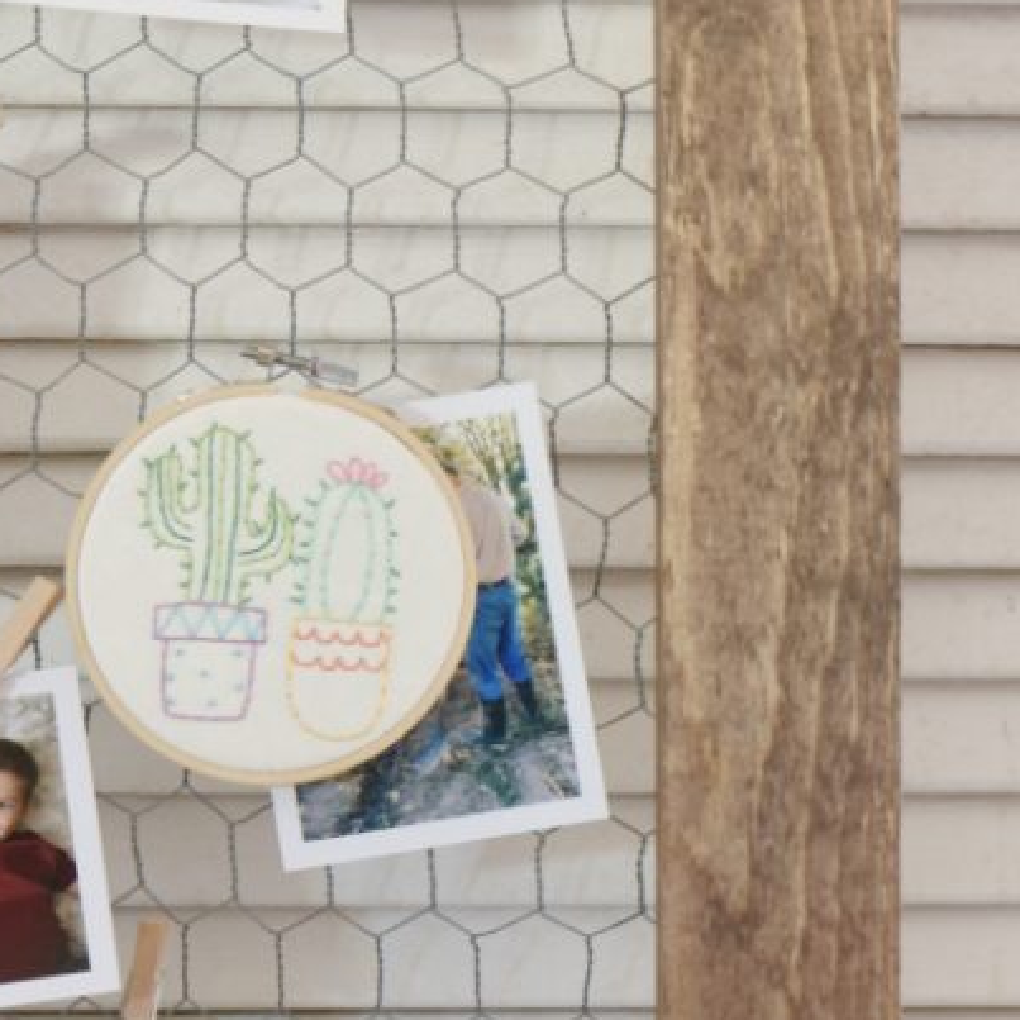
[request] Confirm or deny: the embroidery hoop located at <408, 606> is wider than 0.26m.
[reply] No
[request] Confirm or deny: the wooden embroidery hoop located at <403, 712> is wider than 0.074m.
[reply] Yes
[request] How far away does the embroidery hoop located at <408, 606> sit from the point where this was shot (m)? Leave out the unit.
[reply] 1.33
